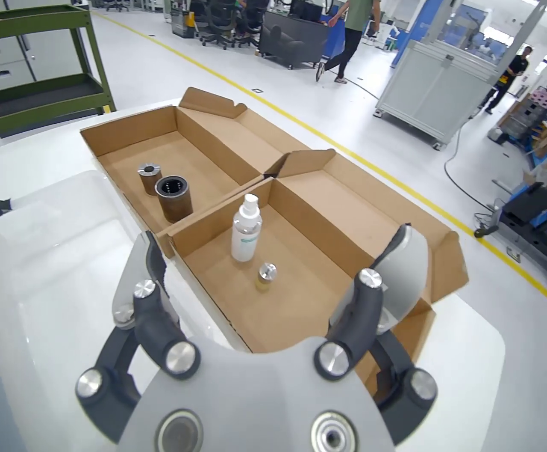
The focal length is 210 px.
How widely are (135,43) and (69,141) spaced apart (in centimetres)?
350.0

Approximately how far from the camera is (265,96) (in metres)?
2.19

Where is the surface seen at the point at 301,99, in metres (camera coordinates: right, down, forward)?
(0.383, -1.359, 2.311)

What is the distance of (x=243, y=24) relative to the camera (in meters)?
3.25

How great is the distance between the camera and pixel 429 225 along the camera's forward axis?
43.6 cm

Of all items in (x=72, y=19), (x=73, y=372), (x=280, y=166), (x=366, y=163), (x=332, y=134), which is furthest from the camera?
(x=332, y=134)

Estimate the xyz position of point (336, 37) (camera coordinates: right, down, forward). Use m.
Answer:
(1.182, -3.100, 3.329)

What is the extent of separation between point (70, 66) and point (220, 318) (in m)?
2.03

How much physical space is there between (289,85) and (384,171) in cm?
168.5

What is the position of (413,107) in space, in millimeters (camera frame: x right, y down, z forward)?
(1538, -1165, 2047)

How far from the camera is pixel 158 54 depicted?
8.303 feet

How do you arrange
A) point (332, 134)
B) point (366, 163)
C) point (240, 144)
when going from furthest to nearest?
point (332, 134) > point (366, 163) > point (240, 144)

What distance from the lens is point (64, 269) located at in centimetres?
29.3

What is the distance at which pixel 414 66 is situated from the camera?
187.1 cm

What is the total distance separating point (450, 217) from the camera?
4.798ft

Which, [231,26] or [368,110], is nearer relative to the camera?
[368,110]

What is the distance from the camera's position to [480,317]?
0.35 meters

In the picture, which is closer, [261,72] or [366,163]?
[366,163]

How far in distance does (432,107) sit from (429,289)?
2.50m

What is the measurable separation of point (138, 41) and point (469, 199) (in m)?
4.45

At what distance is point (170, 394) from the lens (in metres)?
0.05

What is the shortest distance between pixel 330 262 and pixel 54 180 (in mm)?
561

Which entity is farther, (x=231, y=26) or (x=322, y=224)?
(x=231, y=26)
